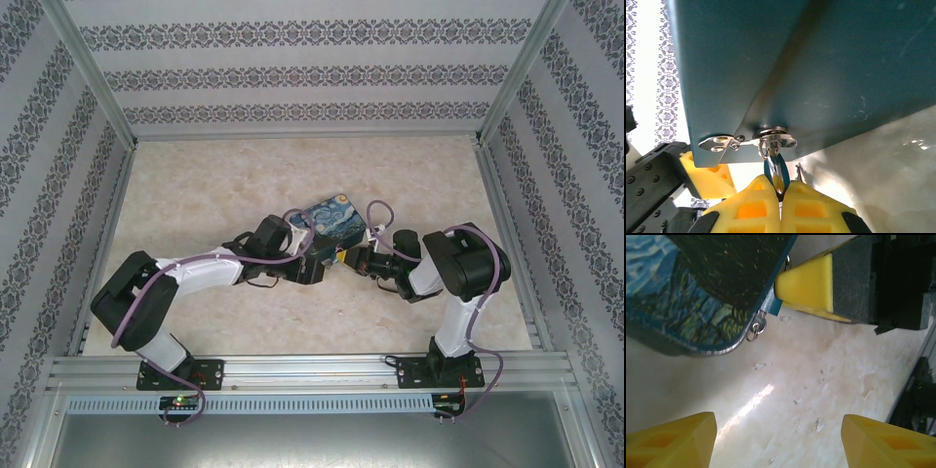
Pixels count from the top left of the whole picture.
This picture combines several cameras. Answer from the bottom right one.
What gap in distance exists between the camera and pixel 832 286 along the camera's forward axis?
118 mm

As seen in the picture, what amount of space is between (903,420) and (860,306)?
273mm

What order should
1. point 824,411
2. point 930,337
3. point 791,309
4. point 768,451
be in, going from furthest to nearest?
point 930,337
point 824,411
point 791,309
point 768,451

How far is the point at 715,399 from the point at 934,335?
1.750 ft

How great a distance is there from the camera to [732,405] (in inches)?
5.64

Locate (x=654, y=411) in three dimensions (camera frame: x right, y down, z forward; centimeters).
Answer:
(-7.4, 3.5, 11.3)

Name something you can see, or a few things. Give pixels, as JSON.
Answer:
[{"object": "box", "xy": [699, 283]}]

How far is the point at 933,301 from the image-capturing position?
0.123m

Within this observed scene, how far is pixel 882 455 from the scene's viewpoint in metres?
0.060

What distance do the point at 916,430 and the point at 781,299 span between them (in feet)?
1.188

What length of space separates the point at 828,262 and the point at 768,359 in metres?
0.088

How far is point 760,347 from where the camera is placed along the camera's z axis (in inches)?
6.33

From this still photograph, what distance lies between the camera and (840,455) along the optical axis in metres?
0.217

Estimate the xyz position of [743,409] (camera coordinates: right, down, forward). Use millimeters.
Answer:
(-27, 44, 148)

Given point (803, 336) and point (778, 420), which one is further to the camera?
point (803, 336)

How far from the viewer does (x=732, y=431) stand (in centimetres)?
14.2

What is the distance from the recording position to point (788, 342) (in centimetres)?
18.0

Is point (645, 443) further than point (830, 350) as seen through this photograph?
No
